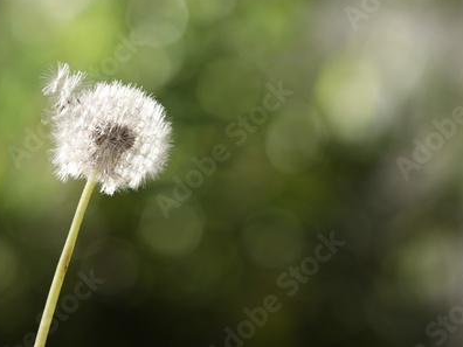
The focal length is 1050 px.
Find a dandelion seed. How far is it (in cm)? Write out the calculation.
Location: (106, 131)
Endpoints: (43, 89), (161, 169)
Size in pixels = √((161 − 43)² + (169 − 89)²) = 143 px
Physical size ≈ 4.7 cm
Depth = focal length × physical size / size in pixels = 1050 × 4.7 / 143 = 34.5 cm
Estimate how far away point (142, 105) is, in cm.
35.0
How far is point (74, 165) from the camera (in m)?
0.341
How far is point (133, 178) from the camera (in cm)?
34.8
